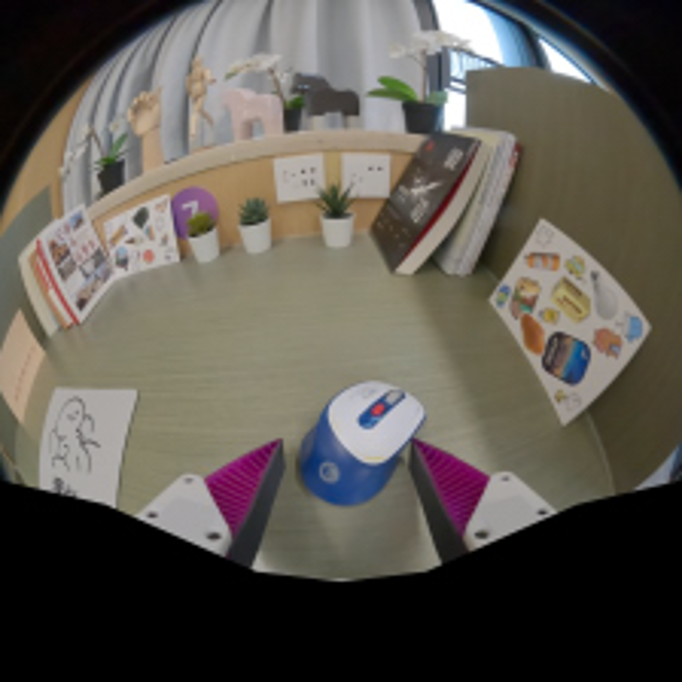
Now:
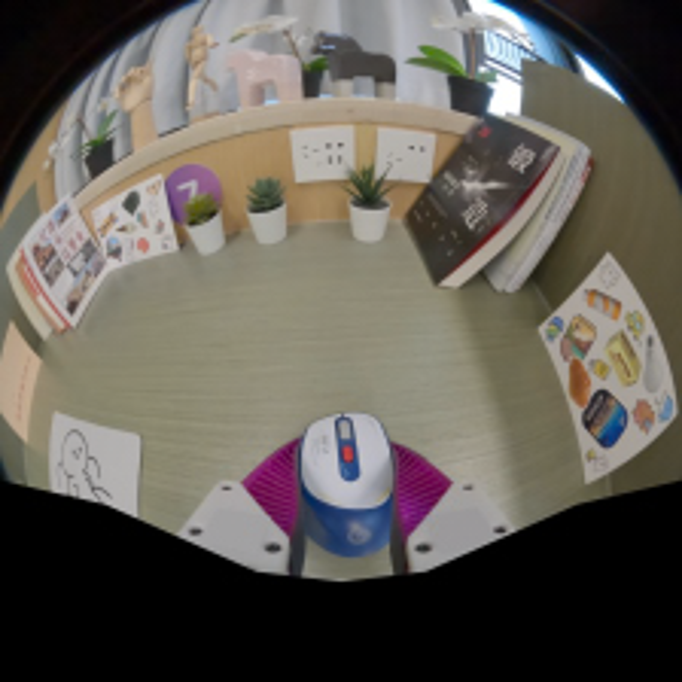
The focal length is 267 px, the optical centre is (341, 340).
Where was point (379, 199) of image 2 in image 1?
[344, 210]
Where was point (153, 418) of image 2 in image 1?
[152, 377]
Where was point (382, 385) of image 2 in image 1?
[343, 340]
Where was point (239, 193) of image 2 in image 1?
[232, 211]
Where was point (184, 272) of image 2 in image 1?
[184, 276]
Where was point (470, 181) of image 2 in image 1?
[417, 187]
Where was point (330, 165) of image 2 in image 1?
[305, 187]
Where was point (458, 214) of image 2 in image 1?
[407, 215]
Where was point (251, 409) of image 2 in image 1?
[235, 362]
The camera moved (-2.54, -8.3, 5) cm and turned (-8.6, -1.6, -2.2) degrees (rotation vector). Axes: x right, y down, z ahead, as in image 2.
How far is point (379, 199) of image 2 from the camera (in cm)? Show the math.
Same point in image 1: (344, 210)
Lens distortion: too large to triangulate
Depth by eye ~ 33.1 cm
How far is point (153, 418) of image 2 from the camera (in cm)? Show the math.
Same point in image 1: (152, 377)
Lens distortion: too large to triangulate
Depth by eye ~ 21.1 cm
